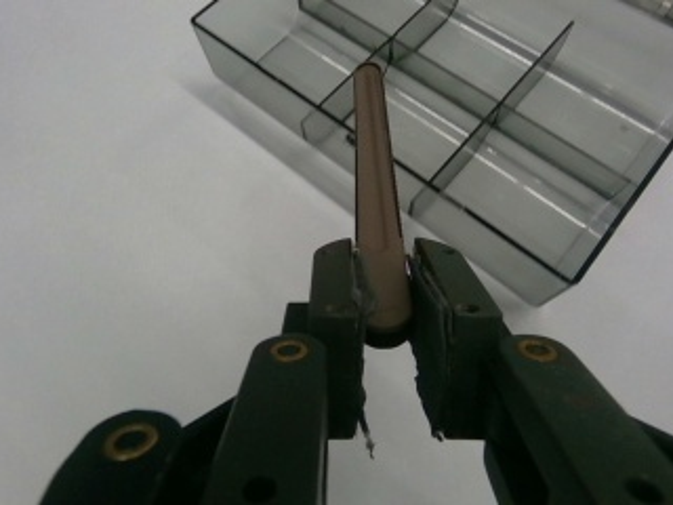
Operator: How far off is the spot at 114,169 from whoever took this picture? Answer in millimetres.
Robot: About 221 millimetres from the camera.
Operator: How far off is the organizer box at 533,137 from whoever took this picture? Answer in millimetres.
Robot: About 195 millimetres from the camera.
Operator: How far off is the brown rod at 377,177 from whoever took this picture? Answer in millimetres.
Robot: About 128 millimetres from the camera.
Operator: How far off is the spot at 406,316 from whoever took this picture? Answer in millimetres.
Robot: About 94 millimetres from the camera.
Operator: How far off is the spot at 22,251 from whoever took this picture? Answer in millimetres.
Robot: About 209 millimetres from the camera.
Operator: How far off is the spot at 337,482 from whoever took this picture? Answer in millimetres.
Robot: About 166 millimetres from the camera.
